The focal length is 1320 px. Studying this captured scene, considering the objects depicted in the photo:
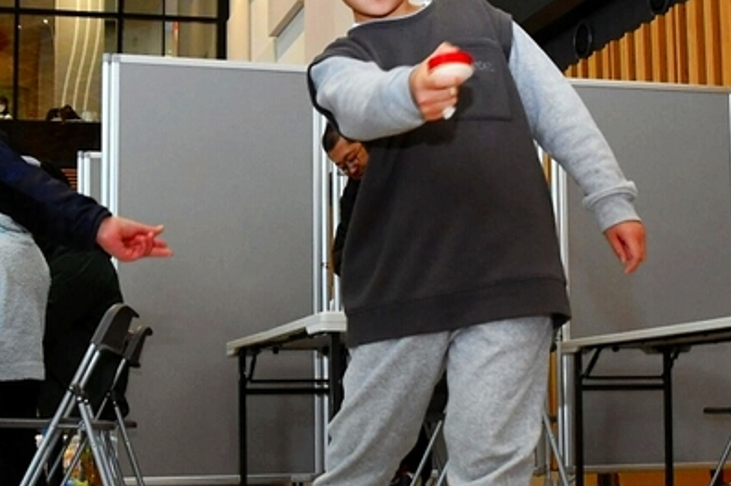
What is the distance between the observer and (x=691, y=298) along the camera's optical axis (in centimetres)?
609

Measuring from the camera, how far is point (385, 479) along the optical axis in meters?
2.27

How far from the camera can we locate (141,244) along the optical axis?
7.78ft

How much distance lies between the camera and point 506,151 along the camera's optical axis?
2.20 meters

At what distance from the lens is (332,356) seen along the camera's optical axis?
14.7 feet

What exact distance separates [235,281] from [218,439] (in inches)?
26.8

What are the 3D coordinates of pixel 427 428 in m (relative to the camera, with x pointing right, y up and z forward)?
(0.22, -0.65, 4.62)

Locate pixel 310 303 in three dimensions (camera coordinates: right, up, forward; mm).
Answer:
(-236, -264, 5729)

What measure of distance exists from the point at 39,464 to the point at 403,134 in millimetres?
2064

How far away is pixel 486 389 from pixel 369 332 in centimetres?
23

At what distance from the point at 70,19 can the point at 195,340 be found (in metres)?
11.3

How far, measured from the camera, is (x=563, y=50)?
8771 millimetres

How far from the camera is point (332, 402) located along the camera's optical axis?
4630 millimetres

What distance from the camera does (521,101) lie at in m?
2.30

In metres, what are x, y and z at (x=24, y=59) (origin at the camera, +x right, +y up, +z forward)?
(-4.04, 2.17, 16.08)

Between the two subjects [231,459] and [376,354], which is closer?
[376,354]

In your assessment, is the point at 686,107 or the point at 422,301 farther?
the point at 686,107

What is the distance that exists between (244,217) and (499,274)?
369 centimetres

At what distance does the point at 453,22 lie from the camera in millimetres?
2273

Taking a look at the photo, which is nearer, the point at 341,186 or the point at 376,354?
the point at 376,354

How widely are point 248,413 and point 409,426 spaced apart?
11.4 ft
